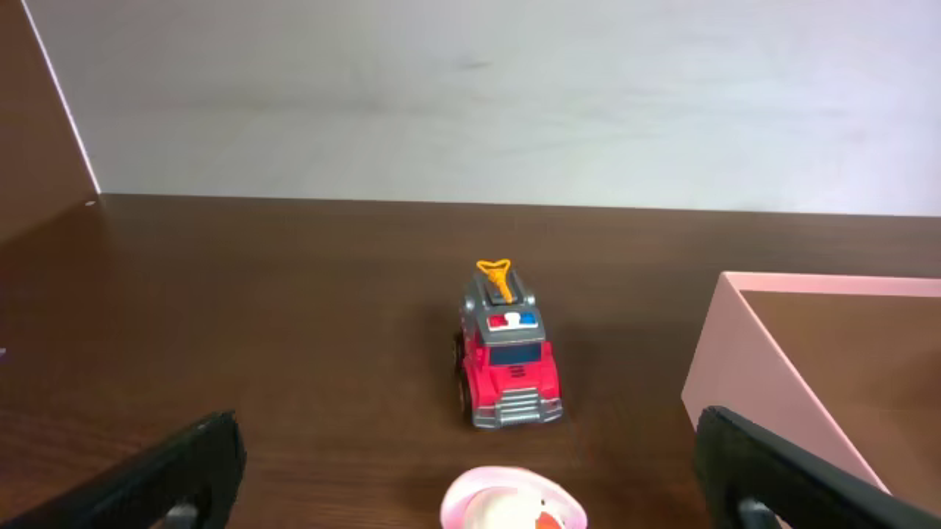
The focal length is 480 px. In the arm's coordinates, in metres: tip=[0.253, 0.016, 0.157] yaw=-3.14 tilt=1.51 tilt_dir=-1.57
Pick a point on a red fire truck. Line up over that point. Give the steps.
Red fire truck: at (505, 362)
Spot straight below the gripper: below the picture
Error right in the picture: about 0.021 m
Error up in the picture: about 0.162 m
Picture right, in the arm's axes = (cos(yaw), sin(yaw)) = (cos(-3.14), sin(-3.14)) = (-1.000, -0.002)
Picture up, in the arm's axes = (-sin(yaw), cos(yaw)) = (0.002, -1.000)
Move = error right * picture right + error up * picture up = 0.021 * (-1.000, -0.002) + 0.162 * (0.002, -1.000) = (-0.021, -0.162) m
New position = tip + move = (0.253, 0.016) + (-0.021, -0.162) = (0.232, -0.146) m
Distance to move = sqrt((-0.021)^2 + (-0.162)^2) = 0.163 m
Lined up before moving (within 0.02 m)? 0.163 >= 0.02, so no
